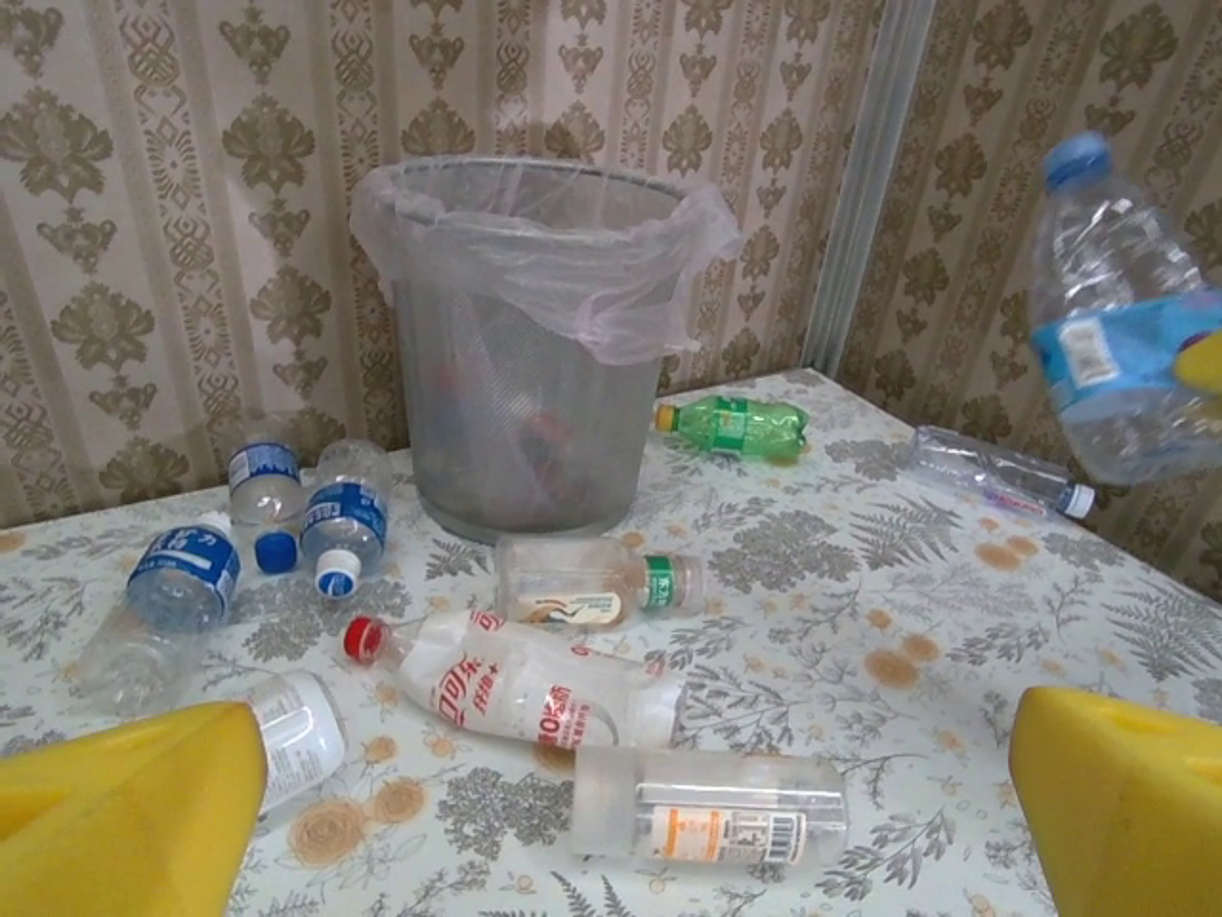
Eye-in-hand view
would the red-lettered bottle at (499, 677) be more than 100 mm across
nope
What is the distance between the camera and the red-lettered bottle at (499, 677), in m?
Its depth is about 0.473 m.
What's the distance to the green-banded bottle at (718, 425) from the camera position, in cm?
Estimated at 78.8 cm.
